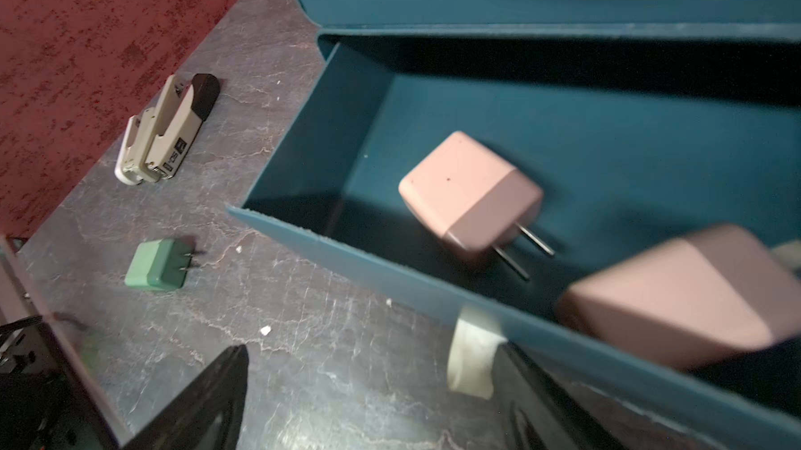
Question: How far must I push the gripper forward so the fingertips line up with the bottom drawer at (653, 133), in inches?
Answer: 2.3 in

Question: Along the line the hand is pointing, how far ahead of the fingertips does the pinkish beige plug at (468, 194) lie, in inches?
Answer: 2.0 in

Question: Tell me how much farther the gripper must advance to line up with the green plug at (160, 261). (in inches)
Answer: 6.1 in

Question: Which way is the green plug at (160, 261) from the gripper, left or right?
Answer: left

Question: aligned with the pinkish beige plug at (468, 194) within 1 in?
Answer: no

